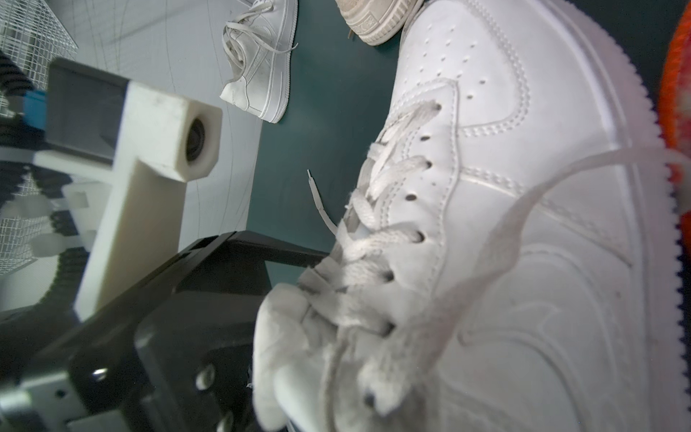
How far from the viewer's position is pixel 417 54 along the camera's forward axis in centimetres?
12.5

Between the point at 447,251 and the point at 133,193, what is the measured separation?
0.11m

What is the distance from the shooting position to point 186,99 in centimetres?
8.3

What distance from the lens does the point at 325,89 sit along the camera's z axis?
33.6 cm

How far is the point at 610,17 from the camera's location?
0.11 m

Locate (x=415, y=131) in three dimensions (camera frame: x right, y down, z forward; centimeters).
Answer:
(3.0, -3.4, 10.4)

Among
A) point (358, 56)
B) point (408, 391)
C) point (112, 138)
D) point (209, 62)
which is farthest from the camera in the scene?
point (209, 62)

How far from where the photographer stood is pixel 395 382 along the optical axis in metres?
0.06

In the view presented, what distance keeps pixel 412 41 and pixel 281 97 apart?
14.19 inches

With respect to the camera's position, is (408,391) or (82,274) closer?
(408,391)

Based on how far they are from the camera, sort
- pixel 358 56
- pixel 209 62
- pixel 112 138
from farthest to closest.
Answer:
pixel 209 62 → pixel 358 56 → pixel 112 138

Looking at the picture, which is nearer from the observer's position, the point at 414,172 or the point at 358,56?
the point at 414,172

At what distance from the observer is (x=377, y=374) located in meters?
0.06

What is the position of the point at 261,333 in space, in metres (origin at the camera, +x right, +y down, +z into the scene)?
(-0.028, 0.036, 0.082)

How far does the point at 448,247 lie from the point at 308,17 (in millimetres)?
475

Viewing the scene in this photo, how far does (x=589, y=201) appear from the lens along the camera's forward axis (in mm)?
71

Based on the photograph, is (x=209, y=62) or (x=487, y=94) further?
(x=209, y=62)

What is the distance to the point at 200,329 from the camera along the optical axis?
0.277ft

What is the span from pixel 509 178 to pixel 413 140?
0.127ft

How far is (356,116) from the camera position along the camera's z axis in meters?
0.27

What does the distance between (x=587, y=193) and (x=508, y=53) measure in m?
0.06

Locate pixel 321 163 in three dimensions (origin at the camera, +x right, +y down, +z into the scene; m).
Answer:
(-0.030, -0.065, 0.319)

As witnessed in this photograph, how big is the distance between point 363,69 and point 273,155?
0.26 meters
